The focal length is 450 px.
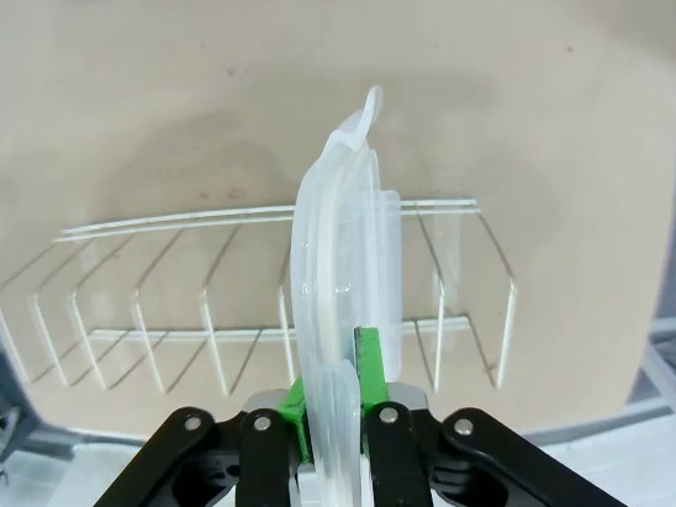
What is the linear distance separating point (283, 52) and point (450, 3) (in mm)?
105

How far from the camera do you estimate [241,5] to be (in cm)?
24.6

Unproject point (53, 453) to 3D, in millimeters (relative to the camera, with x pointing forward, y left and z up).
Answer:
(1753, 1431, -973)

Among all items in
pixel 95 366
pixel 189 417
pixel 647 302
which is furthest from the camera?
pixel 95 366

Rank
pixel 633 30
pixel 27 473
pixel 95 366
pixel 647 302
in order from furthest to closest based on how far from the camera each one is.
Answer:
pixel 27 473, pixel 95 366, pixel 647 302, pixel 633 30

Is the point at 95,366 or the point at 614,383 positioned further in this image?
the point at 95,366

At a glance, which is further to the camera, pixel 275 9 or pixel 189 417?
pixel 275 9

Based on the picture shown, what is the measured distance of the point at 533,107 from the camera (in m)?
0.24

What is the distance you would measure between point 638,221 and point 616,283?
4.8 centimetres

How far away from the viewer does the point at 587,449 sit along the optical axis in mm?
1525

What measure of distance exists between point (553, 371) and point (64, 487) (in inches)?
78.78

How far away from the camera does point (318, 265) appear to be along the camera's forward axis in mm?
122

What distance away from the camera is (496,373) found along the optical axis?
0.31 meters

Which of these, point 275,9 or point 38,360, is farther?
point 38,360

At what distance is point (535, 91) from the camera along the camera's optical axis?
9.53 inches

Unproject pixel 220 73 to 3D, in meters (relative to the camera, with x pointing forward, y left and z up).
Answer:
(0.261, 0.075, 0.113)

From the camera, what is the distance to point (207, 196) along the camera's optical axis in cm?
28.9

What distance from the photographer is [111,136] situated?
0.28 metres

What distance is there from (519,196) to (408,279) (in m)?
0.09

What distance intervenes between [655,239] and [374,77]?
0.738 ft

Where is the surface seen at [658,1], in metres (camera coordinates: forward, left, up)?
(0.208, -0.209, 0.171)

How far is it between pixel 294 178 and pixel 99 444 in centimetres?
196.9

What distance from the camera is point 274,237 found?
29.3 centimetres
